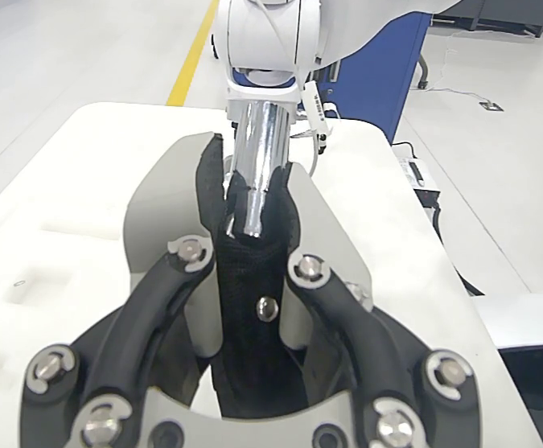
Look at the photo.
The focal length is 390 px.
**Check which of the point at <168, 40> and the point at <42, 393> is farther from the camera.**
point at <168, 40>

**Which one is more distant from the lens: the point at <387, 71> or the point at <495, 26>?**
point at <495, 26>

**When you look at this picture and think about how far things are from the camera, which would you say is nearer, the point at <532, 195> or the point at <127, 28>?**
point at <532, 195>

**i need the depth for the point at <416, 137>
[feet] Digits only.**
6.9

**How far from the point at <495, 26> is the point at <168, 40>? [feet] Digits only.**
11.9

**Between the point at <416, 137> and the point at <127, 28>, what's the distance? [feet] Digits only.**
8.4

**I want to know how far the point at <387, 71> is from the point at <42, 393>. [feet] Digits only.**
4.5

